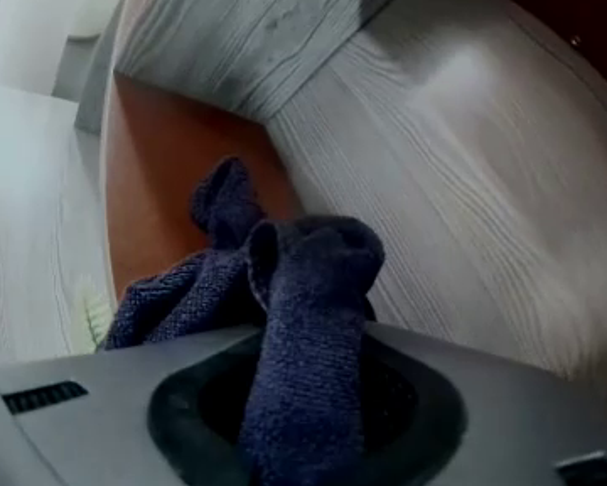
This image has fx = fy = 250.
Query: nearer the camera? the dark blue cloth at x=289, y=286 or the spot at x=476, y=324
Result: the dark blue cloth at x=289, y=286
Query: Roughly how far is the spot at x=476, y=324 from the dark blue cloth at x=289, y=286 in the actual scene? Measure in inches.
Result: approx. 4.3 inches
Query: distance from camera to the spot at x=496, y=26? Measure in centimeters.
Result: approx. 9.3 centimeters
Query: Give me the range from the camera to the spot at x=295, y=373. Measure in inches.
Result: approx. 2.8 inches
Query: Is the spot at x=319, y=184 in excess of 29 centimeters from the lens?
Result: no
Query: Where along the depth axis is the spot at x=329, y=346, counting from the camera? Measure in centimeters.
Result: approx. 7.8 centimeters
